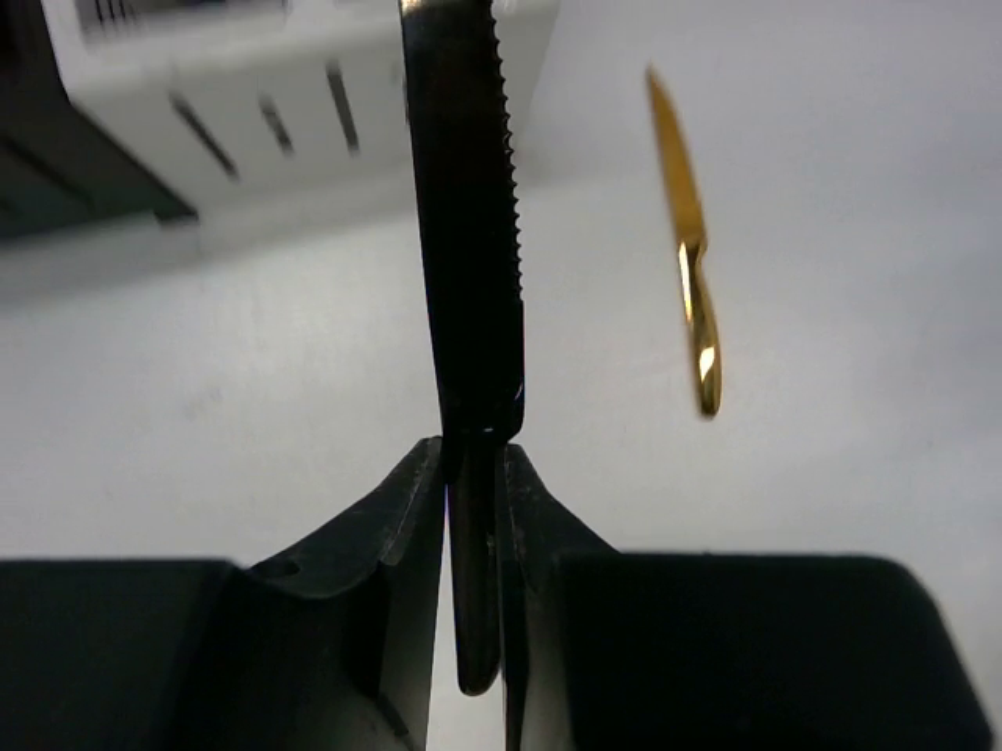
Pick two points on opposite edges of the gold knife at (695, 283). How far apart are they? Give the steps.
True span ~ 20.1 cm
Edge pixels: (666, 93), (716, 412)
Span in the image = sqrt((716 - 666)**2 + (412 - 93)**2) = 323 px
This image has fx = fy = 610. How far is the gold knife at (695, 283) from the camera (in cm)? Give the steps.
Distance from the camera = focal length * true span / span in the image = 610 * 20.1 / 323 = 38.0 cm
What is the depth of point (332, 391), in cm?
34.6
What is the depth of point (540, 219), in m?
0.37
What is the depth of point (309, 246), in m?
0.35
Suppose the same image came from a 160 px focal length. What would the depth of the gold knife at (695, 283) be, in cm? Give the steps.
Distance from the camera = focal length * true span / span in the image = 160 * 20.1 / 323 = 10.0 cm
